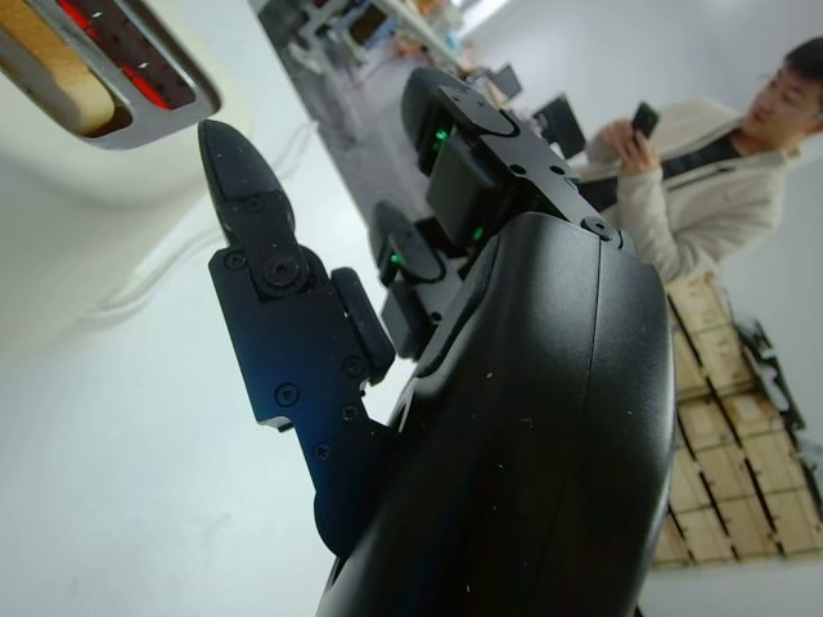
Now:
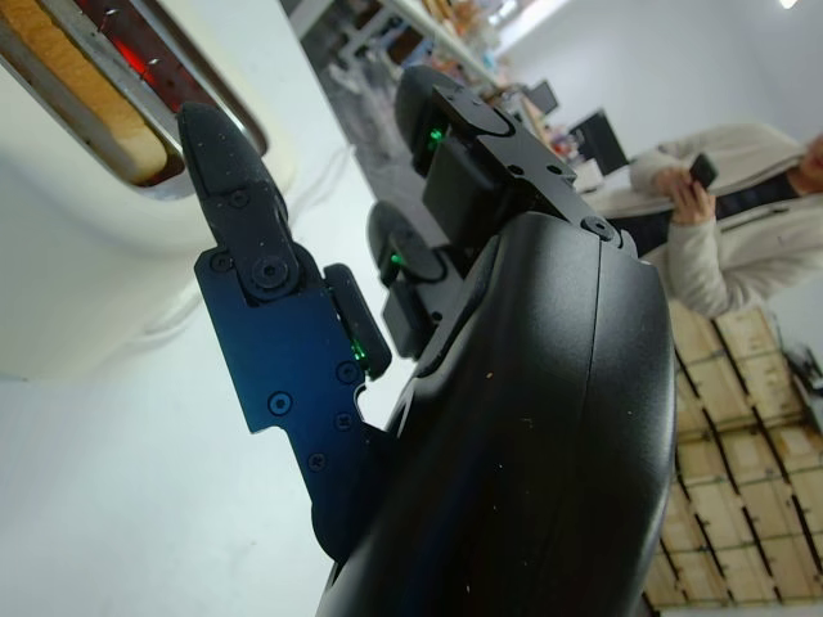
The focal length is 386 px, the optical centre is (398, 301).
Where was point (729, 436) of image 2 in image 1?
[686, 406]
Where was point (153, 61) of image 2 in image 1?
[96, 14]
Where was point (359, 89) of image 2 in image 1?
[321, 69]
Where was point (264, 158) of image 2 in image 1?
[218, 115]
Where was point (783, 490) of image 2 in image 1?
[736, 454]
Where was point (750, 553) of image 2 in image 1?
[708, 514]
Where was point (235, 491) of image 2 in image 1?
[205, 466]
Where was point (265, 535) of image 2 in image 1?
[238, 508]
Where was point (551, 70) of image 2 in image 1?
[514, 53]
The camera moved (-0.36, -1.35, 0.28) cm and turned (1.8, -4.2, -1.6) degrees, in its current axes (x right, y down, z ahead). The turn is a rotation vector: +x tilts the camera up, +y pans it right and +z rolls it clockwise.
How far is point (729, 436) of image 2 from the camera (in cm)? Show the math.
Same point in image 1: (686, 406)
Lens distortion: small
Corrected for the turn = (686, 406) rotated by (-1.8, 4.2, 1.6) degrees = (732, 435)
Parallax in x = 732 - 729 = 3 px, too small to triangulate
Depth ~ 207.7 cm
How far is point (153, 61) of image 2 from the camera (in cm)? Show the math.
Same point in image 1: (96, 14)
Lens distortion: too large to triangulate
Depth ~ 16.4 cm
